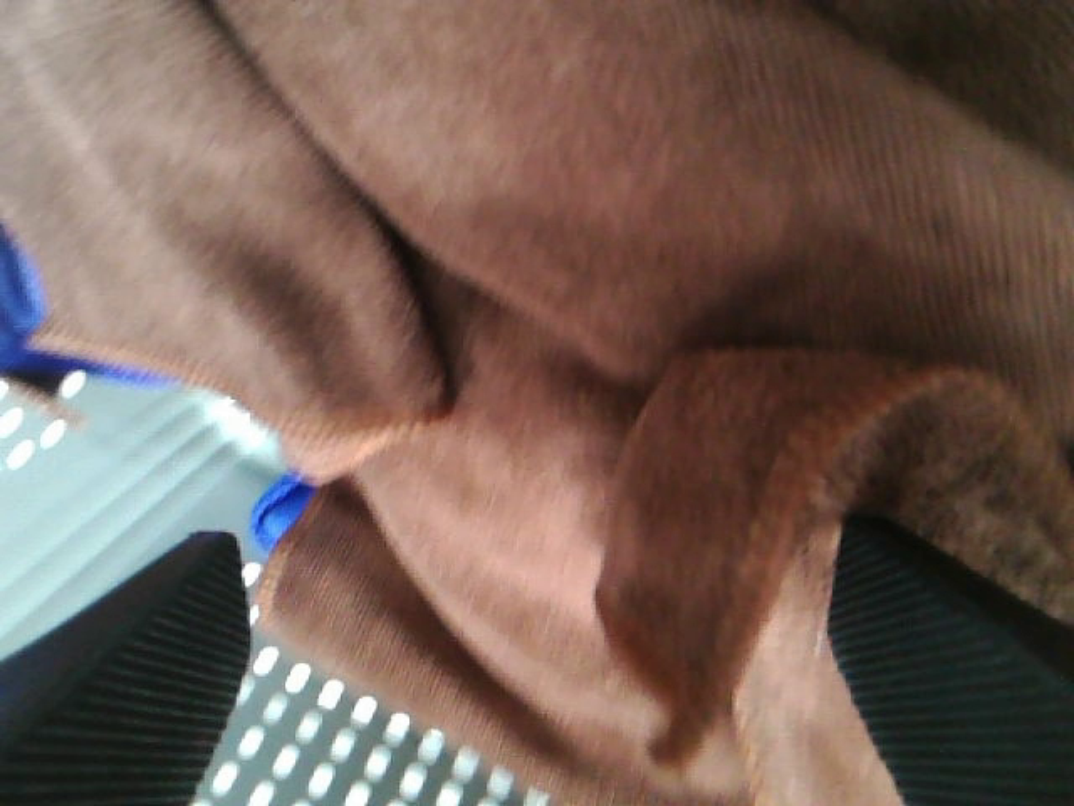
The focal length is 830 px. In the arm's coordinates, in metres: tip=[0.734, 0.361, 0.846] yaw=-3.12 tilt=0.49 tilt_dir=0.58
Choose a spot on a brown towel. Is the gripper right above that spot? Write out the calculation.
Brown towel: at (552, 338)
Spot straight below the gripper: (601, 462)
Gap right in the picture ≈ -0.013 m
Gap up in the picture ≈ 0.018 m
Picture right, in the arm's axes = (cos(yaw), sin(yaw)) = (cos(-3.12), sin(-3.12)) = (-1.000, -0.022)
Picture up, in the arm's axes = (-sin(yaw), cos(yaw)) = (0.022, -1.000)
Move = gap right × picture right + gap up × picture up = -0.013 × (-1.000, -0.022) + 0.018 × (0.022, -1.000) = (0.013, -0.018) m
Goal = tip + move = (0.734, 0.361) + (0.013, -0.018) = (0.747, 0.343) m
Distance to move = √(0.013² + (-0.018)²) = 0.022 m
Lined up (within 0.02 m)? 0.022 ≥ 0.02, so no
